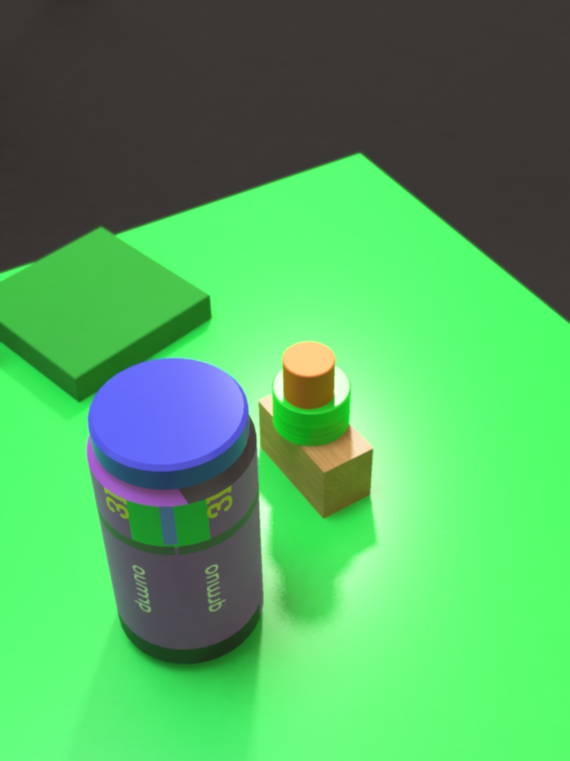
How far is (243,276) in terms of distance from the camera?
756mm

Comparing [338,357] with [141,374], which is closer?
[141,374]

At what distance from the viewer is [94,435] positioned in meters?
0.447

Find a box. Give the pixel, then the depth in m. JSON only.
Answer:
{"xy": [96, 311], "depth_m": 0.697}

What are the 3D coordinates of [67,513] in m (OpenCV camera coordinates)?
(-0.121, 0.074, 0.601)

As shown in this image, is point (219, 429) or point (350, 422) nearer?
point (219, 429)

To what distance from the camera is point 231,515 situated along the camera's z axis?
0.464 meters

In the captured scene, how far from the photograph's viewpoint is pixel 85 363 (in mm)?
661

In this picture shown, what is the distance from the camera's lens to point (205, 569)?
47.7 centimetres

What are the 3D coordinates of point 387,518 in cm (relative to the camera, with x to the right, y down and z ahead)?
(5.6, 7.6, 59.6)

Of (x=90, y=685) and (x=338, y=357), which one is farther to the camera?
(x=338, y=357)

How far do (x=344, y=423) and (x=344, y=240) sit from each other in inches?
9.38

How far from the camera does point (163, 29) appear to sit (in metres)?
2.820

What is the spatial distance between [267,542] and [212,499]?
0.143m

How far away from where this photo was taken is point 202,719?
509 mm

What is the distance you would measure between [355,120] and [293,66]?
0.300m

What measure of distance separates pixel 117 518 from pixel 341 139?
204.6cm

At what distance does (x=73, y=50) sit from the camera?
2.736 meters

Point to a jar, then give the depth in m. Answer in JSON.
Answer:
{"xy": [179, 507], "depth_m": 0.445}
